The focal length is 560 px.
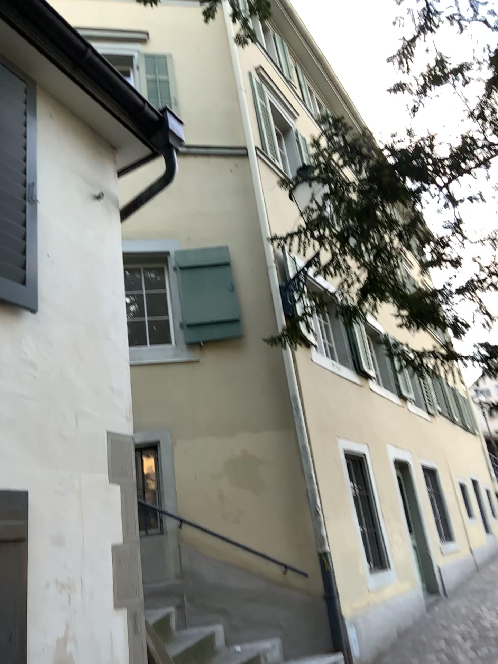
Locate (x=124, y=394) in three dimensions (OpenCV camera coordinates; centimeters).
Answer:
(-78, 40, 344)

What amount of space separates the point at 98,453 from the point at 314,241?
1.68 m

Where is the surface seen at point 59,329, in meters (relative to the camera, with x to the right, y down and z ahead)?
(-1.08, 0.00, 3.15)

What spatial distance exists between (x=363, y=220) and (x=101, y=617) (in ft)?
8.16

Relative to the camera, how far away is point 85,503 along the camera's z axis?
2.92 m

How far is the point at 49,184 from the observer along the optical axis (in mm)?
3463

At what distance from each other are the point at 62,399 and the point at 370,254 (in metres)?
1.87

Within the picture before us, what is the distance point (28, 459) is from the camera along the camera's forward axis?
268 cm

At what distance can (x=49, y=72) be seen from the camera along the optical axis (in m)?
3.59

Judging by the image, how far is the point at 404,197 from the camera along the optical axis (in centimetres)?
315

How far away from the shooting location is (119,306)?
3703mm

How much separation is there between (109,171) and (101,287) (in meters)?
1.07

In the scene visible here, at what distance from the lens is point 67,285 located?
334 cm

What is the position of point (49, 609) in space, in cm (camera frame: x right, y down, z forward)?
(-91, 127, 252)

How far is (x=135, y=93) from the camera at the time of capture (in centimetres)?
403

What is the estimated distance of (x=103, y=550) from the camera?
294 centimetres

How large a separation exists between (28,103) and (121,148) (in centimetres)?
93
